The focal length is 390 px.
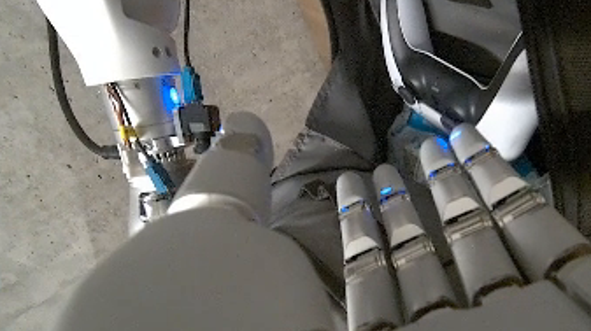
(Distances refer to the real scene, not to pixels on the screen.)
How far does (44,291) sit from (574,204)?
4.157ft

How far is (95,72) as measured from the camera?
0.378m

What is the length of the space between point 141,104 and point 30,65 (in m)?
0.769

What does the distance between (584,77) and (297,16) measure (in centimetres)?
85.2

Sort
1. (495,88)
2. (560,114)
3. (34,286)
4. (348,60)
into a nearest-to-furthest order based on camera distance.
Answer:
(560,114) → (495,88) → (348,60) → (34,286)

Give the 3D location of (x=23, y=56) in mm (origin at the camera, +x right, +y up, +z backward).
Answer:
(-553, 200, -1009)

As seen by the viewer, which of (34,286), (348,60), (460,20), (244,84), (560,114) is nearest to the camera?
(560,114)

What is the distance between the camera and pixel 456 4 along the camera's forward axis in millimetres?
283

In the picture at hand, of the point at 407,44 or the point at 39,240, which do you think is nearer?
the point at 407,44

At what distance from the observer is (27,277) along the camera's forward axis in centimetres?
112.0

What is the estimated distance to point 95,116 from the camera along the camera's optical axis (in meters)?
1.010

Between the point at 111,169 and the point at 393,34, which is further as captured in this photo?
the point at 111,169

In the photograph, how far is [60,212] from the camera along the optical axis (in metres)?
1.093

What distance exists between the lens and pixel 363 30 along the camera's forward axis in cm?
38.6

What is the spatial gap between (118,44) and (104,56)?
0.015 m

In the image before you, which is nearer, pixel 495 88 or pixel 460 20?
pixel 495 88

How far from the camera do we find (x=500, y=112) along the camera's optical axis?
0.238m

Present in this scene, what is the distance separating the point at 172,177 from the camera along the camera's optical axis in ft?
1.267

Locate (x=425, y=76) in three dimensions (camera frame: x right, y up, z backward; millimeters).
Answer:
(101, 63, -296)

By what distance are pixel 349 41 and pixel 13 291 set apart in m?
1.127

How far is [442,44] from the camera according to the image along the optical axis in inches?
12.68

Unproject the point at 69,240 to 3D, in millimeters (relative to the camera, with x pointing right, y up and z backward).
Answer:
(-547, -183, -1113)

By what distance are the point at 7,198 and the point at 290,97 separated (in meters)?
0.679
